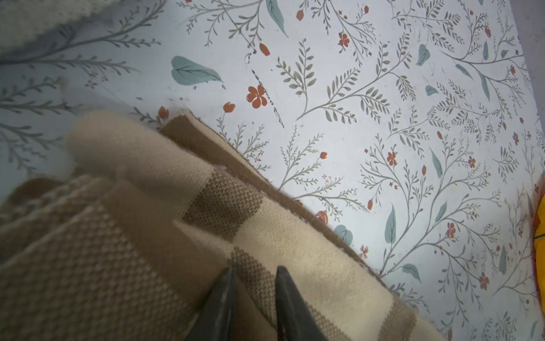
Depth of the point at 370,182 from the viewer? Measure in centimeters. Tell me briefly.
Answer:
The point at 370,182 sits 16.1 centimeters from the camera.
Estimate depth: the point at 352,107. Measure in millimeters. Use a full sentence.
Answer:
Measured from the camera, the point at 352,107 is 164 millimeters away.
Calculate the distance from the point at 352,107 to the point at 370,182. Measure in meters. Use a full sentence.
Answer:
The segment joining the point at 352,107 and the point at 370,182 has a length of 0.062 meters.
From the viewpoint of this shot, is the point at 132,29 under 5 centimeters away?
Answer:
No
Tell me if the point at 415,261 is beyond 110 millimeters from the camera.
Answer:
Yes
